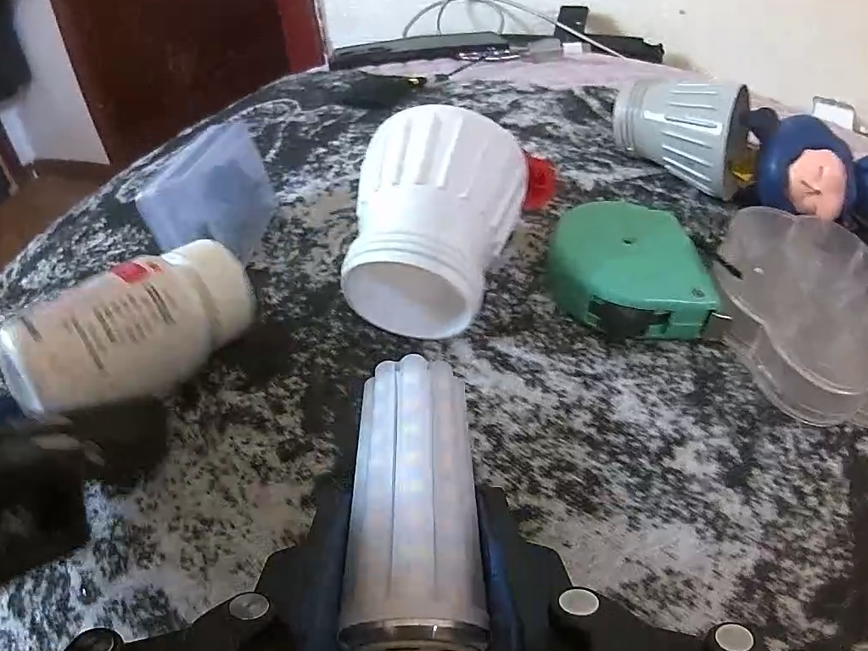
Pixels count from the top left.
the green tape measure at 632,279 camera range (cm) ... 16.0
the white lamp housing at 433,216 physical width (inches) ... 2.0
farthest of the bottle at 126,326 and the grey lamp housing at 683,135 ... grey lamp housing
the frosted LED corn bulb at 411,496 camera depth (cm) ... 10.3
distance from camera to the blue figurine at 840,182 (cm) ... 16.3
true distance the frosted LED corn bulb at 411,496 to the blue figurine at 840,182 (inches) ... 9.0
